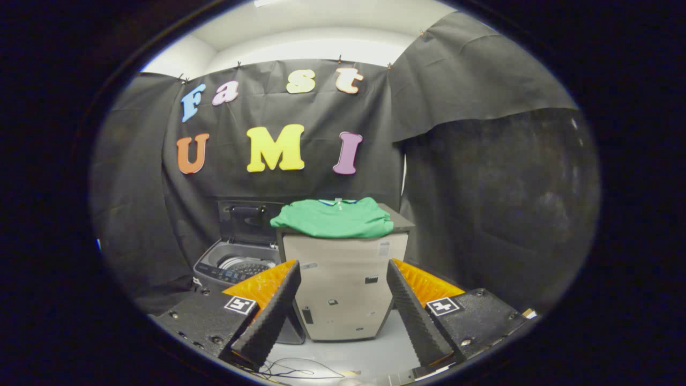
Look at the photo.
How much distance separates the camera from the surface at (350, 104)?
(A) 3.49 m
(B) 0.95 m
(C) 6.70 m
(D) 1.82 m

B

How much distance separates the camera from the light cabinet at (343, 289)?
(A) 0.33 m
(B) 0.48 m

B

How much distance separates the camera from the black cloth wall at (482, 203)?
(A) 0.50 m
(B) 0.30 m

A

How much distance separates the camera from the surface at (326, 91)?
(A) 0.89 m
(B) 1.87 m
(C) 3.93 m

A

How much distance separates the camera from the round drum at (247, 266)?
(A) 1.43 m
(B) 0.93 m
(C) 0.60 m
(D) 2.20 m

C

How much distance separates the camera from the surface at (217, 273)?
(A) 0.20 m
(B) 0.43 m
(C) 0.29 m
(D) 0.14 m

B

